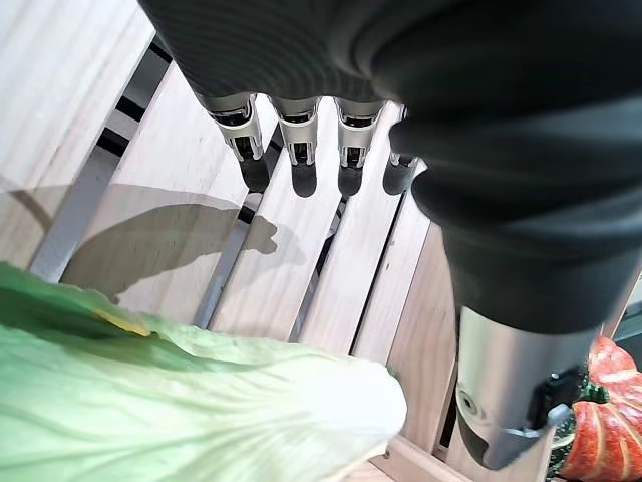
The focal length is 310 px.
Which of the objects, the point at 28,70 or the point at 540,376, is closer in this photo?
the point at 540,376

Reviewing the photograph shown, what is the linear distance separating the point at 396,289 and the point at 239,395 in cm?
20.5

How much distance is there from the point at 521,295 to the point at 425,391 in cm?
23.1

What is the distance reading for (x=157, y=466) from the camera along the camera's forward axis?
90mm

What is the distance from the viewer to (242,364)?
0.410 ft

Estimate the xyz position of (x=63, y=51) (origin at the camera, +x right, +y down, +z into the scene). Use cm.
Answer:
(-10.3, -8.1, 12.2)

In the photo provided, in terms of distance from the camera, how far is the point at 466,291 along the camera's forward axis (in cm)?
7.0

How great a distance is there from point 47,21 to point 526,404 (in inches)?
8.06

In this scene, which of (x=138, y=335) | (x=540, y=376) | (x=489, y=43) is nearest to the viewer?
(x=489, y=43)

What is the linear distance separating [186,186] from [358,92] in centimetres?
12.1

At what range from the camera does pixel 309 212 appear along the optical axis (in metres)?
0.22

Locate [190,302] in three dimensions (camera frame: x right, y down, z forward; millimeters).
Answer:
(-79, 25, 180)

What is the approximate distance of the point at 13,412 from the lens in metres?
0.08

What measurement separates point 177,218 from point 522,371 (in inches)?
6.48

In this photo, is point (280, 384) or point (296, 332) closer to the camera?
point (280, 384)

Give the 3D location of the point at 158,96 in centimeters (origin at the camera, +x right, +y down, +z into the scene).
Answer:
(-8.1, -7.8, 15.1)

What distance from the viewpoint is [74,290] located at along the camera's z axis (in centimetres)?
10.8

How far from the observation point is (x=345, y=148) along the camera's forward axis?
151 mm

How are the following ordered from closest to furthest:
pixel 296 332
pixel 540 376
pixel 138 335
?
pixel 540 376 < pixel 138 335 < pixel 296 332

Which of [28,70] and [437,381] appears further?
[437,381]

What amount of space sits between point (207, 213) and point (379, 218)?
0.15 m

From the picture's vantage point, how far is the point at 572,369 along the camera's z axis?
7.1cm

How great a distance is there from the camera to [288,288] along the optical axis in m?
0.22
